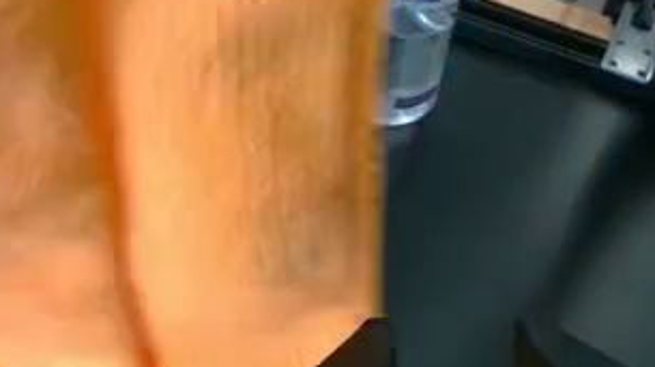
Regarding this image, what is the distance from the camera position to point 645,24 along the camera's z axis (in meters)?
0.727

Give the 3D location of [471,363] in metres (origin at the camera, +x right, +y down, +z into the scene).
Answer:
(0.089, 0.111, 0.415)

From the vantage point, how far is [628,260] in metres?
0.502

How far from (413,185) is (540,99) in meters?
0.197

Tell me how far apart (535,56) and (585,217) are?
238 mm

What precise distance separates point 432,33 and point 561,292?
22.6cm

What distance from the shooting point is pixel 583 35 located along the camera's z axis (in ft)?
2.427

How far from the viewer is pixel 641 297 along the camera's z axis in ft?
1.554

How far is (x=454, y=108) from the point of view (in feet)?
2.070

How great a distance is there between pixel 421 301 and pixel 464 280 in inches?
1.55

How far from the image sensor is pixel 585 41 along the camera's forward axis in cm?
72.9

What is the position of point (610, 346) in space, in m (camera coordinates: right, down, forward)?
(0.187, 0.107, 0.437)

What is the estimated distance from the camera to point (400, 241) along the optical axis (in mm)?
492

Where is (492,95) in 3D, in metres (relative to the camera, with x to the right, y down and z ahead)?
(0.158, -0.083, 0.655)

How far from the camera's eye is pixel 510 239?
19.91 inches

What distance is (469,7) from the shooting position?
2.502 ft
